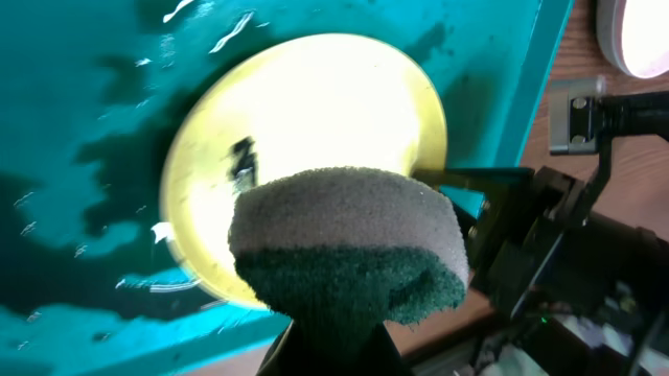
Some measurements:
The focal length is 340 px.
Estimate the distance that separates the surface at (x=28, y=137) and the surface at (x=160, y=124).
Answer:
About 5.4 centimetres
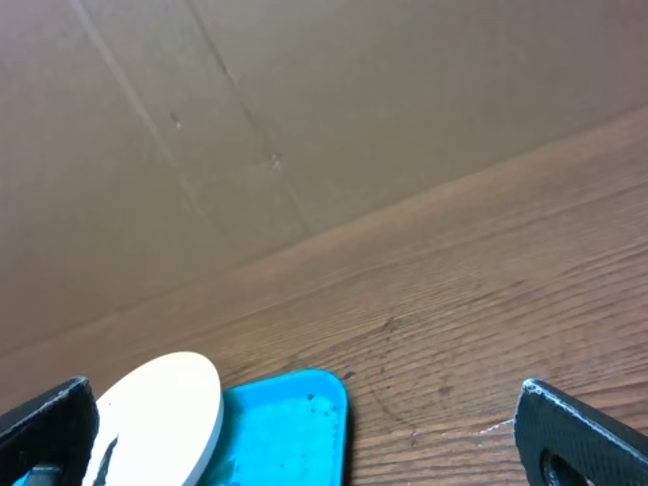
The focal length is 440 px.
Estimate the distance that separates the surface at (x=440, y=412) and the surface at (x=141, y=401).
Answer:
About 29.4 centimetres
